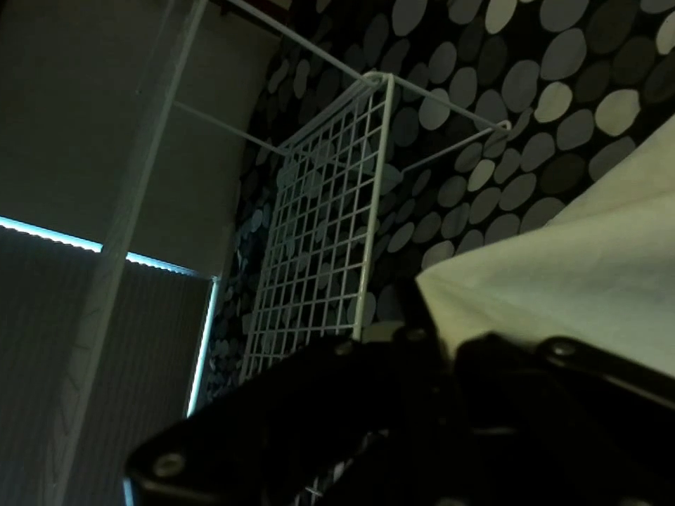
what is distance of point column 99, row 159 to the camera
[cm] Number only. 119.6
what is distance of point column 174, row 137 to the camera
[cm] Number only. 139.5
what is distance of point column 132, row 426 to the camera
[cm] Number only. 117.0
